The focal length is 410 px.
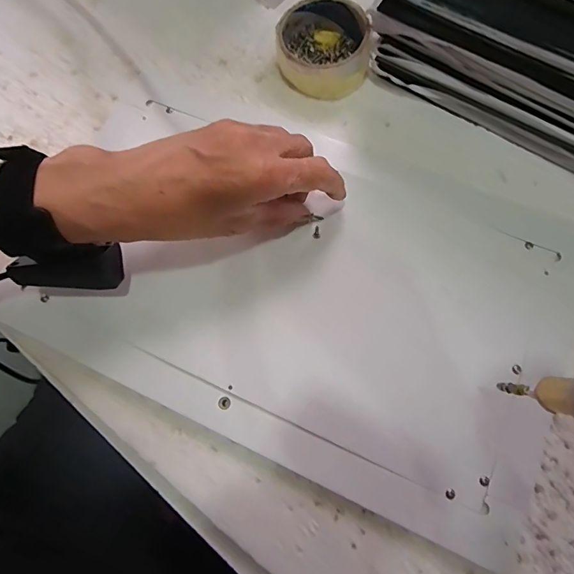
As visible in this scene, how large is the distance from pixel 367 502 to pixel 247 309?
15.9cm

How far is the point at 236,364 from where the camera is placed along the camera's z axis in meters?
0.303

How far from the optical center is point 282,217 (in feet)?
1.018

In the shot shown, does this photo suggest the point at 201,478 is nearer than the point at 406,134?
Yes

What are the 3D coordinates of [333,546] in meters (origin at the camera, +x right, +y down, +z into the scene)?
(0.032, 0.176, 0.282)

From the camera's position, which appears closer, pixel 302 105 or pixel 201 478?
pixel 201 478

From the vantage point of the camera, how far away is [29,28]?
431 millimetres

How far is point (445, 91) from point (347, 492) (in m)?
0.343

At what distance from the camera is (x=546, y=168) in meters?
0.354

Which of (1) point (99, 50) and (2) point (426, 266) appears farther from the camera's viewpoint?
(1) point (99, 50)

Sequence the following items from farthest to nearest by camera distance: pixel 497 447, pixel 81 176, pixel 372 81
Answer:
pixel 372 81
pixel 497 447
pixel 81 176

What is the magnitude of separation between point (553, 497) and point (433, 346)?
0.128m

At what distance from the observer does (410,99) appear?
385mm

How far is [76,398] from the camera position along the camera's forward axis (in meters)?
0.327

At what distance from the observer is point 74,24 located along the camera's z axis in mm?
435

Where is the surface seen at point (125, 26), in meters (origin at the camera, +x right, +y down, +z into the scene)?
(-0.167, -0.269, 0.431)

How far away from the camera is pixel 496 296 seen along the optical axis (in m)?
0.304

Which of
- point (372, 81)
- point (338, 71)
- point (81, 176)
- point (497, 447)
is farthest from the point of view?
point (372, 81)

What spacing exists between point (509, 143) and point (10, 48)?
50.1 centimetres

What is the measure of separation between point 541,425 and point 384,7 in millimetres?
350

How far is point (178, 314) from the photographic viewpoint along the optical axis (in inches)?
12.39

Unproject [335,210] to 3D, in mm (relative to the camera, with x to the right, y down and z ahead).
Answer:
(40, -63, 336)

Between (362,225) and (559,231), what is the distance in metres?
0.157
